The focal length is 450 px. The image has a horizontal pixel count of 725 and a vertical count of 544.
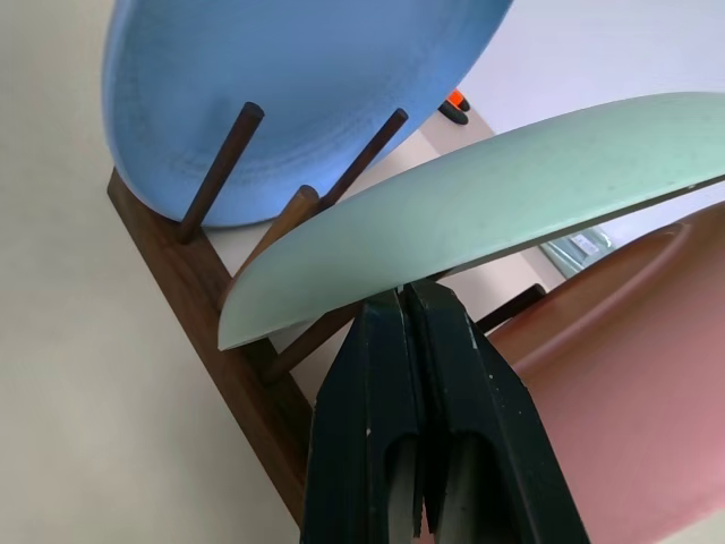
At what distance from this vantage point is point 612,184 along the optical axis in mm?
83

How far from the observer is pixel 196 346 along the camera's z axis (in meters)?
0.19

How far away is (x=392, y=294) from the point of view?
0.280 feet

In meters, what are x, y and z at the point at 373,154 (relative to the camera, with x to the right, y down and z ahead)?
(0.007, -0.049, 0.187)

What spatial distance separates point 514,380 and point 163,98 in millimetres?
152

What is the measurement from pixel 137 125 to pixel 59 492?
0.410 ft

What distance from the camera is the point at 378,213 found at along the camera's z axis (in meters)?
0.09

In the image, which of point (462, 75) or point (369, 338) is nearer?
point (369, 338)

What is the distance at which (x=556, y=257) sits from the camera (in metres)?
0.48

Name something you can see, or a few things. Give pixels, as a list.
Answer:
- pink plate (612, 373)

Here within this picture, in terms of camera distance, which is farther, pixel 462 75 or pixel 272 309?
pixel 462 75

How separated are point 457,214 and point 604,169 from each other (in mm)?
29

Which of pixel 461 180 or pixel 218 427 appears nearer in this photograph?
pixel 461 180

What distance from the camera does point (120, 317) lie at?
0.19 metres

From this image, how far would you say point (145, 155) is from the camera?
17.2cm

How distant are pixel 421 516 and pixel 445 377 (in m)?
0.03

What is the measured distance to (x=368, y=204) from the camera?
0.10 m

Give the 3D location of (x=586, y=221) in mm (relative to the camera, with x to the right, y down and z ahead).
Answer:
(44, -10, 85)
